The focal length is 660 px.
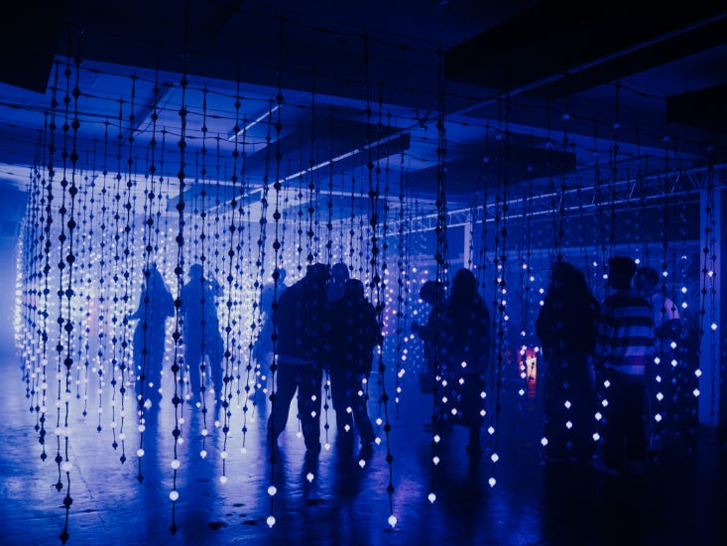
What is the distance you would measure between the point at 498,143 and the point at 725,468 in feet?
14.3

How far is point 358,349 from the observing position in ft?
19.4

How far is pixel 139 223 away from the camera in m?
17.0

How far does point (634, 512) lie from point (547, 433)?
1.31 m

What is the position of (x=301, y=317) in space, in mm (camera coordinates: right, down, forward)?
(-565, 398, 5918)

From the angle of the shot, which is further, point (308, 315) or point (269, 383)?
point (269, 383)

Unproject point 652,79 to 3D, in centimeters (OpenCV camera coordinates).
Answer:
(280, -187, 645)

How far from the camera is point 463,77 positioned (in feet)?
17.3

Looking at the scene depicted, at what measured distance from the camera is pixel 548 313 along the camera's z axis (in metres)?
5.57

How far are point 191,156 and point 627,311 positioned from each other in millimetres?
7029

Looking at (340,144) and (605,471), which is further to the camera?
(340,144)

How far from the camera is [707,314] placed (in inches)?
332

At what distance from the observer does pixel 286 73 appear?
5751mm

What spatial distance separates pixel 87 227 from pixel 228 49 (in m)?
13.9

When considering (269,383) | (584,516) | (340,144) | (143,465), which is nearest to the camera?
(584,516)

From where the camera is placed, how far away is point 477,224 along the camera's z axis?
1379 cm

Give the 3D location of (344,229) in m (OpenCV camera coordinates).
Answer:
(-0.47, -1.06, 16.13)

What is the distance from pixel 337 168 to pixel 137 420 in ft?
13.9

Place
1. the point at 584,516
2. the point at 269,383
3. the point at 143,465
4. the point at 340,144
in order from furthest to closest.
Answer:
the point at 269,383
the point at 340,144
the point at 143,465
the point at 584,516

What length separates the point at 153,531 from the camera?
12.5 ft

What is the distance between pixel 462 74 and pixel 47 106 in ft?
15.6

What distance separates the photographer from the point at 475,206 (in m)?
10.1
